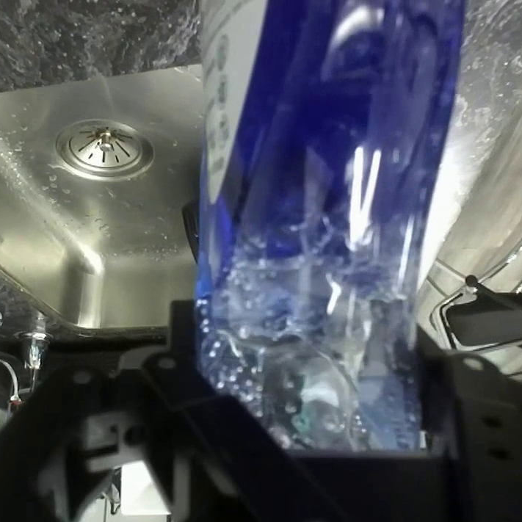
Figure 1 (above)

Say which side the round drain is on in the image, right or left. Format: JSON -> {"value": "left"}
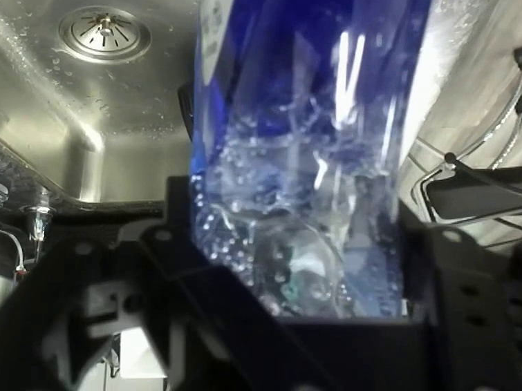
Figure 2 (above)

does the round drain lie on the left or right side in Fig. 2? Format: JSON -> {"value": "left"}
